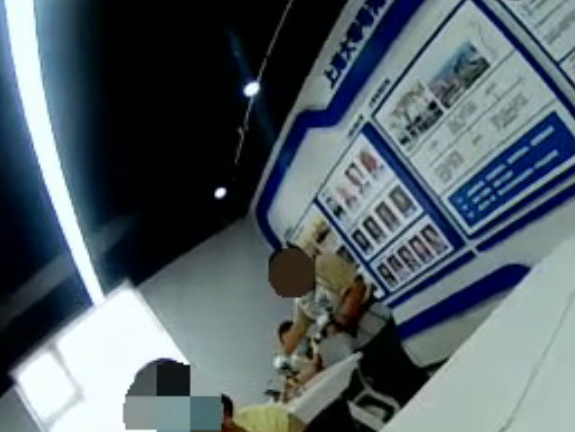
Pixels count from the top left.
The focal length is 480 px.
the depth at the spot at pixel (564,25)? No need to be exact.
1.8 m

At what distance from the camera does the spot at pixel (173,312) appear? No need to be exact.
4.8 m

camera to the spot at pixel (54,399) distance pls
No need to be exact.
4.1 m

